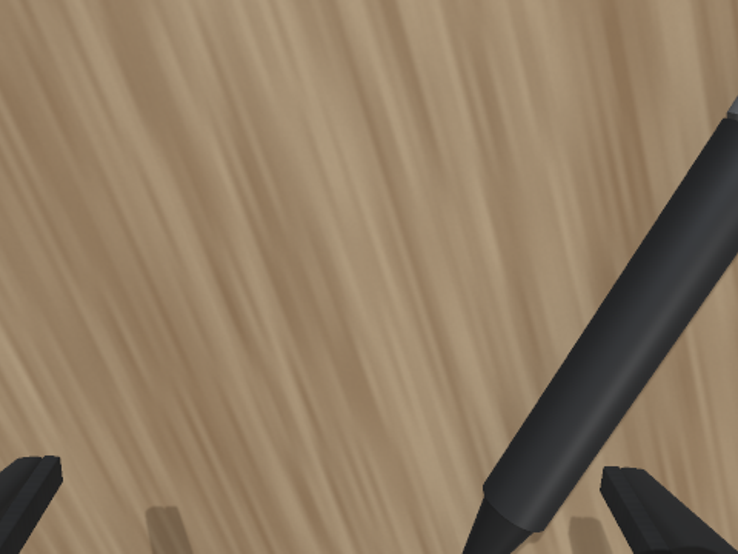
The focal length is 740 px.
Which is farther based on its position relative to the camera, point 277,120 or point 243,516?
point 243,516

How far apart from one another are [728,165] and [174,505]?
0.405 feet

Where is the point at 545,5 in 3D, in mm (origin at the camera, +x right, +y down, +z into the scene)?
(30, -46, 126)

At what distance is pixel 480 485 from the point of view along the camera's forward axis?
157 mm

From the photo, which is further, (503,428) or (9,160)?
(503,428)

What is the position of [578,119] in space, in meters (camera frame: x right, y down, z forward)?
(0.037, -0.028, 0.133)

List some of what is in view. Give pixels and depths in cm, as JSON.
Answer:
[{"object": "marker", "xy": [657, 296], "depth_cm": 13.0}]

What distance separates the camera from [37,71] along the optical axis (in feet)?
0.405

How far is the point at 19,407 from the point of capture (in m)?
0.143

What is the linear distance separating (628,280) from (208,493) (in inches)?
3.67

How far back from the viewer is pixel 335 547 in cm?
15.9

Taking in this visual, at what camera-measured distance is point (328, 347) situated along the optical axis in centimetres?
14.4

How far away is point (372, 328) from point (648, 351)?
0.165ft

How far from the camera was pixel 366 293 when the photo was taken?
141mm

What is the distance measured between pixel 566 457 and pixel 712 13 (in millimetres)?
83

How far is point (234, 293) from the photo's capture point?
139 millimetres

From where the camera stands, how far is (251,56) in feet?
0.411
